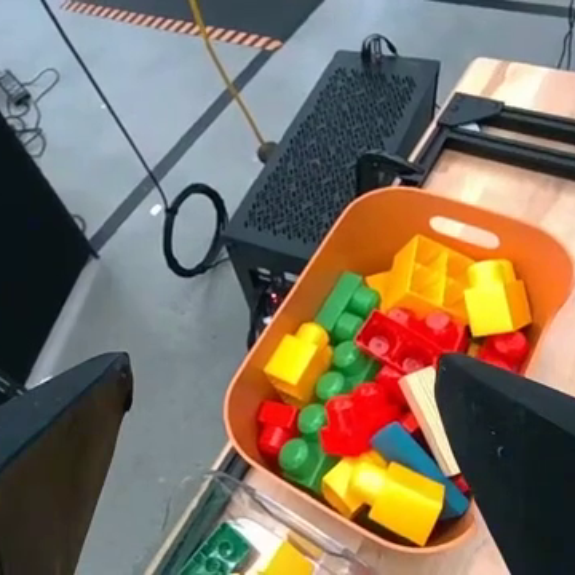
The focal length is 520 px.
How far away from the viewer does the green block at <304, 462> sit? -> 39.0 centimeters.
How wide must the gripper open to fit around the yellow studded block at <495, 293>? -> 4.9 centimeters.
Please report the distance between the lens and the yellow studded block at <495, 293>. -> 41.4 centimeters.
